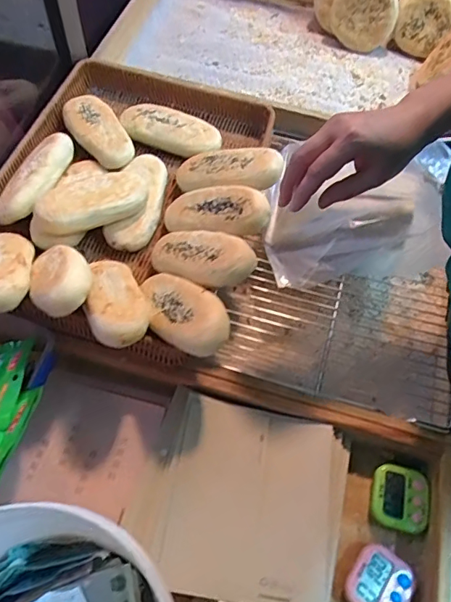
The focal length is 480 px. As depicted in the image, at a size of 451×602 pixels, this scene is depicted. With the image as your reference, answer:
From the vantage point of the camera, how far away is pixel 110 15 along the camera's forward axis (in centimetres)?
98.5

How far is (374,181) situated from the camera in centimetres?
44.5

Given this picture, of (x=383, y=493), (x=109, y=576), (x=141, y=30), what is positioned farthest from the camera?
(x=141, y=30)

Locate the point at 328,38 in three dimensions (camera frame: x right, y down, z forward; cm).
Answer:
(20.1, -51.1, 93.9)

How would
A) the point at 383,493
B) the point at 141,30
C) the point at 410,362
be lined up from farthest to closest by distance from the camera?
1. the point at 141,30
2. the point at 410,362
3. the point at 383,493

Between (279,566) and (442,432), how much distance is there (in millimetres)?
224

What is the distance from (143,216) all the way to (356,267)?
27.5 cm

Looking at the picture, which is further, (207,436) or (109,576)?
(207,436)

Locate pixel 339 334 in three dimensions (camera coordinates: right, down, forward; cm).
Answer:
(14.7, 4.2, 62.0)

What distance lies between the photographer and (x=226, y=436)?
1.733 ft

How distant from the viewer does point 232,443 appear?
1.729ft

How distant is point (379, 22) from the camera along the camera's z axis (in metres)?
0.881

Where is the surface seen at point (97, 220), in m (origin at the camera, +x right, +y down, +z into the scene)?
(-0.154, -0.097, 0.580)

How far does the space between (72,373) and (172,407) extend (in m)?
0.123

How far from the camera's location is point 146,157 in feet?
2.161

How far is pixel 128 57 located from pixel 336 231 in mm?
527

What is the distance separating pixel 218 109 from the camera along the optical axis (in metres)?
0.702

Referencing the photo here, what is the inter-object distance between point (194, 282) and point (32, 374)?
0.654ft

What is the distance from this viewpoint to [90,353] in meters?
0.561

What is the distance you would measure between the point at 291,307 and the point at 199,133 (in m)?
0.277

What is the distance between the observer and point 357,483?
21.50 inches

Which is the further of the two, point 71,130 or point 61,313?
point 71,130

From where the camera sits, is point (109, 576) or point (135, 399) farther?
point (135, 399)
